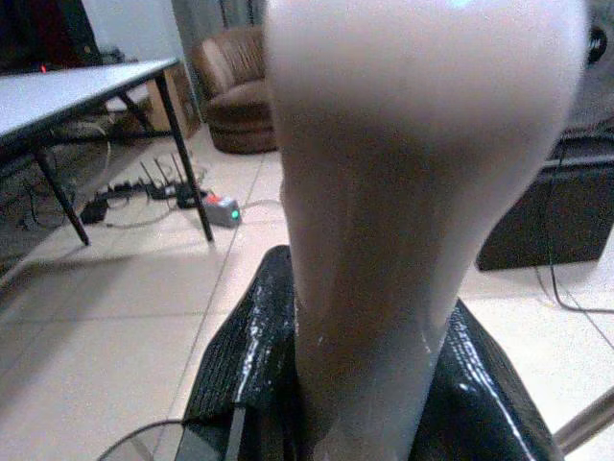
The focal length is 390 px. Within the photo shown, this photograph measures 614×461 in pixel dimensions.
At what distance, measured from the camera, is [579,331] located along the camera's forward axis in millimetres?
940

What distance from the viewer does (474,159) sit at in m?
0.05

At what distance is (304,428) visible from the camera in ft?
0.20

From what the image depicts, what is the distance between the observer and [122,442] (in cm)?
58.7

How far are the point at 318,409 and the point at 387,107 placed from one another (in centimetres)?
4.4

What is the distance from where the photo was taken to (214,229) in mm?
1505

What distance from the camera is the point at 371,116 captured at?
0.05m

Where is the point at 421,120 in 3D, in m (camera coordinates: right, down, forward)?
(0.013, -0.013, 0.047)

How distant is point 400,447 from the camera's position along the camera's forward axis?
0.06m

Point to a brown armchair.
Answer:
[236, 90]

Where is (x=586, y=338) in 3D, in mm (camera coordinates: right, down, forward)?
(653, 254, 921)

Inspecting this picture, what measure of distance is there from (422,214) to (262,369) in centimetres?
3.0

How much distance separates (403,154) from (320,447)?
0.05 meters

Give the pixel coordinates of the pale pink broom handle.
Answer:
(383,240)

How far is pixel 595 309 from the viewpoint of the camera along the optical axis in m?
0.98
